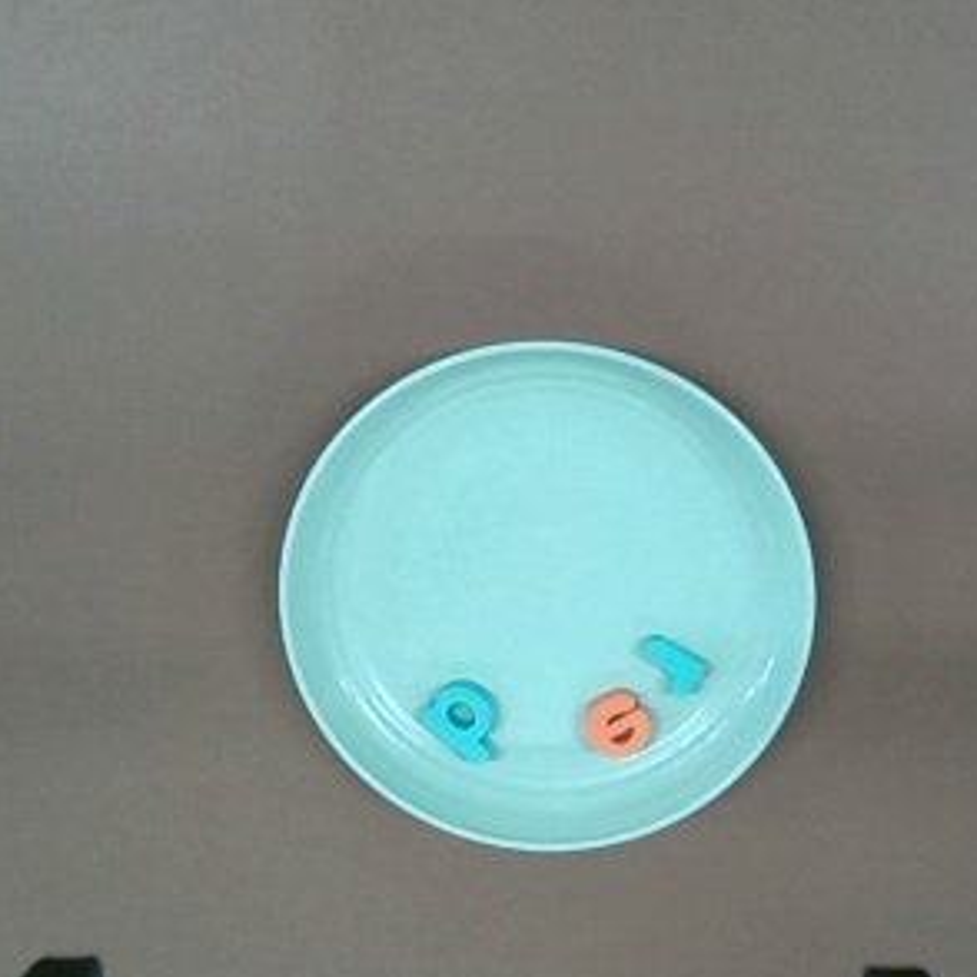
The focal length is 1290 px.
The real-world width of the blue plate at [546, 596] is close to 19.7 cm.
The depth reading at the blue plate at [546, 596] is 49.6 cm.
